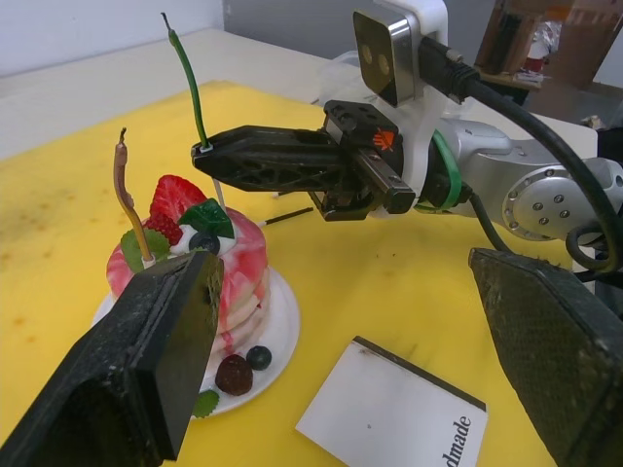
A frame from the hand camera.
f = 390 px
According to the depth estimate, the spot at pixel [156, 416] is 61 mm from the camera.
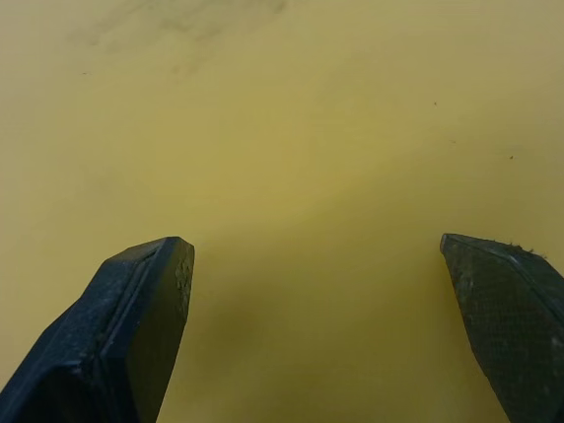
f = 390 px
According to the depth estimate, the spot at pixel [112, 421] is 60 mm from the camera.
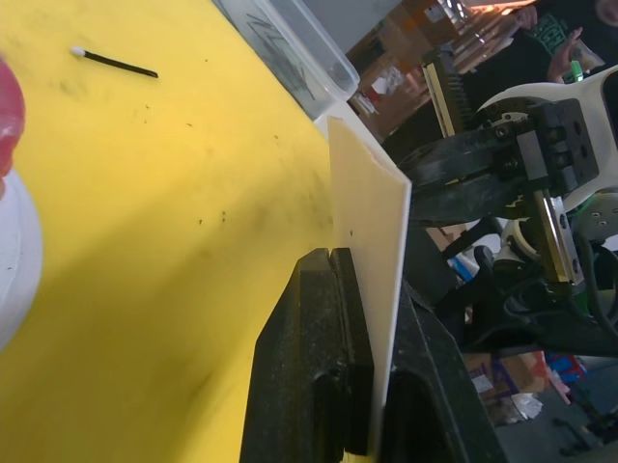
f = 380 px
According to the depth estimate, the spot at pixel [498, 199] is 150 mm from the camera.
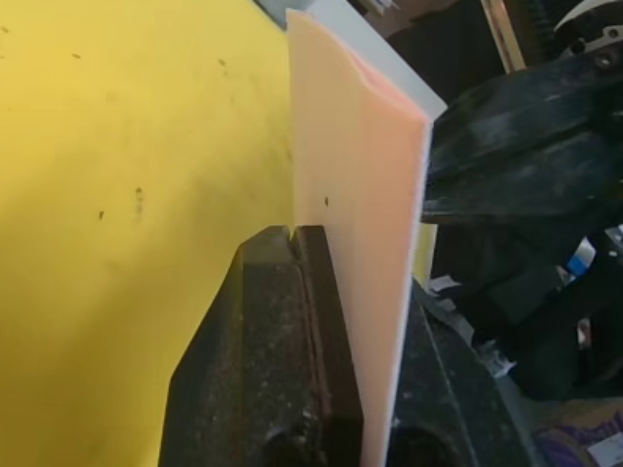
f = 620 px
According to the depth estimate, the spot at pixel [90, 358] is 168 mm from the camera.
